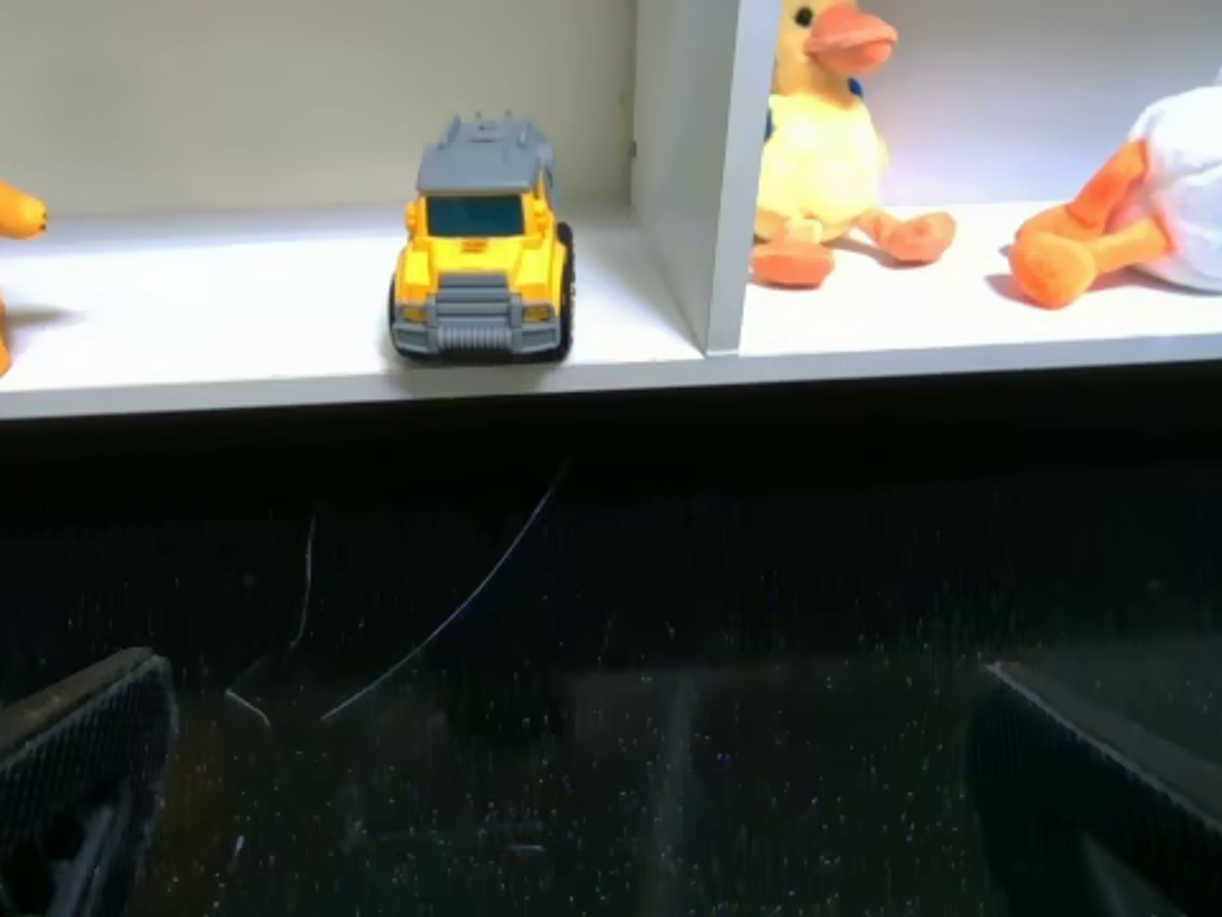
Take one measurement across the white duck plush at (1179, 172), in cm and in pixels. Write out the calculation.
Real size: about 7.2 cm
Endpoints: (1175, 96), (1185, 287)
Size in the image = sqrt((1185 - 1175)^2 + (287 - 96)^2) = 191 px
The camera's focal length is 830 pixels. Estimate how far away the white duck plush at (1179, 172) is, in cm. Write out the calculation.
Depth = focal length * real size / size in the image = 830 * 7.2 / 191 = 31.3 cm
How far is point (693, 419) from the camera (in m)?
0.46
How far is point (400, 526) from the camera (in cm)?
38.4
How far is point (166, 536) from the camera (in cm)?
37.8
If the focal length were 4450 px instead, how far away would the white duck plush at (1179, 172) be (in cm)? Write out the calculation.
Depth = focal length * real size / size in the image = 4450 * 7.2 / 191 = 167.7 cm
